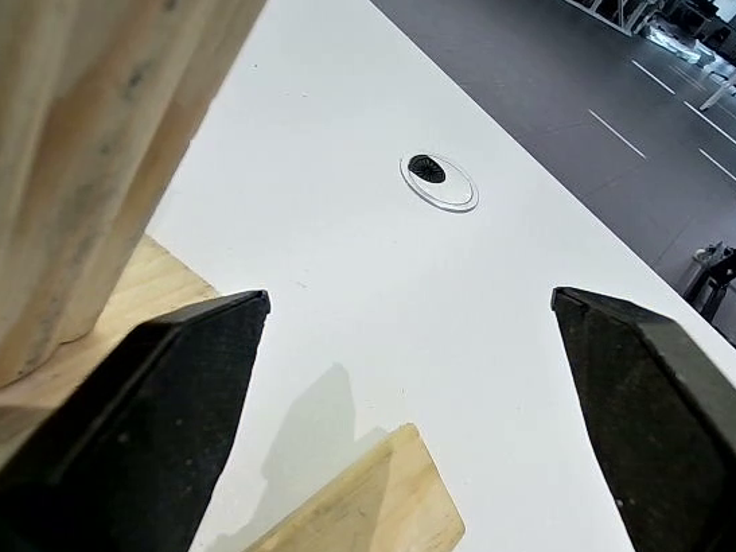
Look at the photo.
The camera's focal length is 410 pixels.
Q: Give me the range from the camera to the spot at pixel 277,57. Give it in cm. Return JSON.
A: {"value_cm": 30.6}
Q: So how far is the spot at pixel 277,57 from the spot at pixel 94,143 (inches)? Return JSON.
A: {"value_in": 10.6}
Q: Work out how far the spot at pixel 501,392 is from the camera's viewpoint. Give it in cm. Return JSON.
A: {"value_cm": 19.0}
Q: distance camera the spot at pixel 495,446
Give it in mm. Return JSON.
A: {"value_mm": 171}
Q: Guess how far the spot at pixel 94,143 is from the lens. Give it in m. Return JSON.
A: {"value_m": 0.075}
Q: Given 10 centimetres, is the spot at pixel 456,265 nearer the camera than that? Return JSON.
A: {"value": false}
